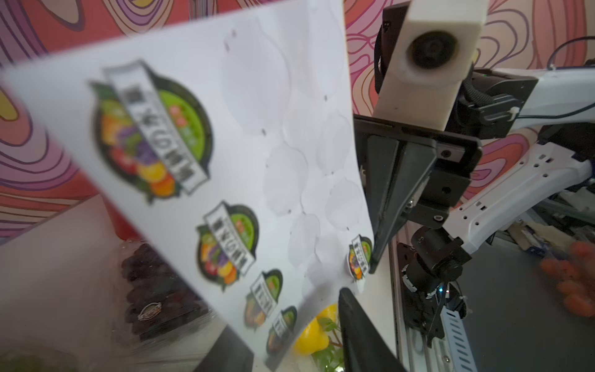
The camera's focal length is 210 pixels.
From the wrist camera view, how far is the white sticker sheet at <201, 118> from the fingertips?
8.3 cm
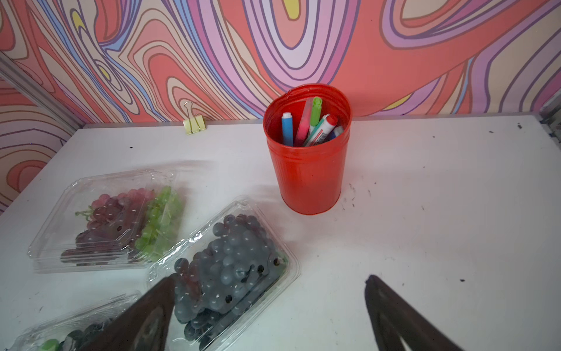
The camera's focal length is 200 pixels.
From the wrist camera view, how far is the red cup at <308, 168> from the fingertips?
16.2 cm
